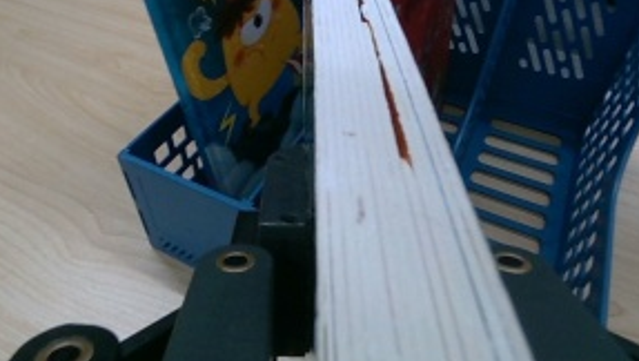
estimated 3D distance, point x=79, y=119 to point x=81, y=246 (inches): 6
estimated 3D distance, point x=584, y=74 to point x=248, y=112 (inches): 10
estimated 3D distance, point x=557, y=333 to point x=248, y=105 (inches): 10
point x=136, y=172 depth value (inches): 11
sensor-to-point x=584, y=74 distance (inches): 15
farthest of point x=79, y=119 and point x=248, y=112: point x=79, y=119
point x=81, y=246 z-depth (inches): 13
